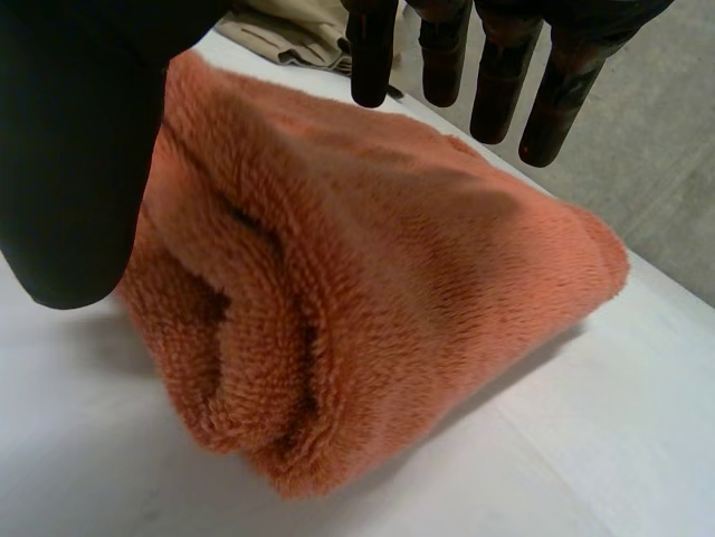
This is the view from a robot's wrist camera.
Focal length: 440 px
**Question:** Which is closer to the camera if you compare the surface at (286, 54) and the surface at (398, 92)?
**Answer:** the surface at (286, 54)

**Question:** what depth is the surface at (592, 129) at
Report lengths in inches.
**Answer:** 25.0in

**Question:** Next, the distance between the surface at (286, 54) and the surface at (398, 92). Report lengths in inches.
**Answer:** 9.5in

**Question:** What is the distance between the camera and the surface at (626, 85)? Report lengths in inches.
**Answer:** 23.7in

